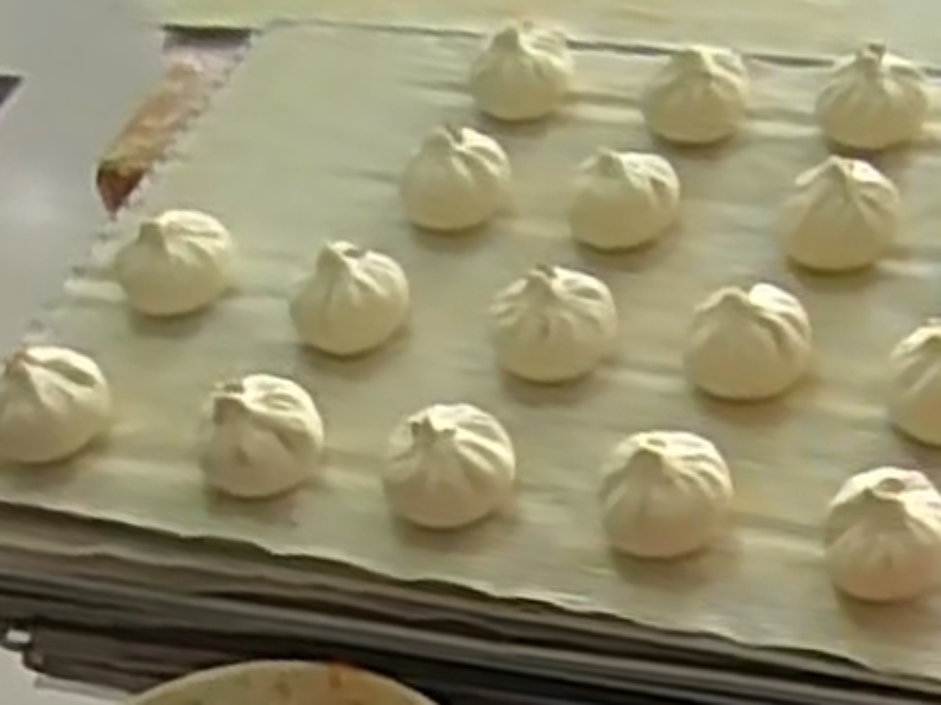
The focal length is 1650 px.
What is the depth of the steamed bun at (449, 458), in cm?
70.0
